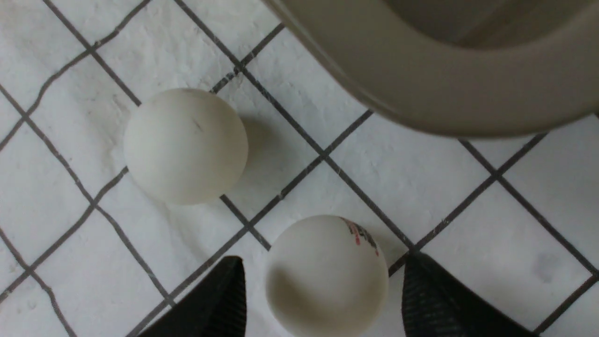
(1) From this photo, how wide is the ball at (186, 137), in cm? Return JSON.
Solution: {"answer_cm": 4.0}
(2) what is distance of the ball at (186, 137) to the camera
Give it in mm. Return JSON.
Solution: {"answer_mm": 133}
